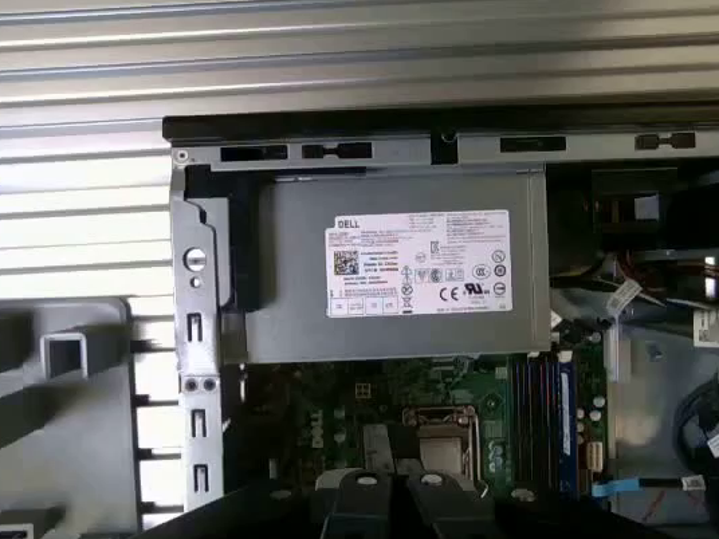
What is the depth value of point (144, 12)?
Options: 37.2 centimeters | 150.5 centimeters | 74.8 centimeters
37.2 centimeters
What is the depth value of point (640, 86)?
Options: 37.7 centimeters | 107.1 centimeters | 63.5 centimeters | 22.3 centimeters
37.7 centimeters
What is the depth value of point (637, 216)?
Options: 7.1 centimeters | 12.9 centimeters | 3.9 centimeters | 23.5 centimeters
23.5 centimeters
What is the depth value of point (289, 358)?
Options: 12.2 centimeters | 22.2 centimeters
22.2 centimeters
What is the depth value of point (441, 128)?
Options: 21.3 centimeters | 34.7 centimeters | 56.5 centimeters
21.3 centimeters
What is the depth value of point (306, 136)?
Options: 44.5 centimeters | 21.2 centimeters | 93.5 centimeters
21.2 centimeters
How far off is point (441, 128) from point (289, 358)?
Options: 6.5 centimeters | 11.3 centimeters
11.3 centimeters
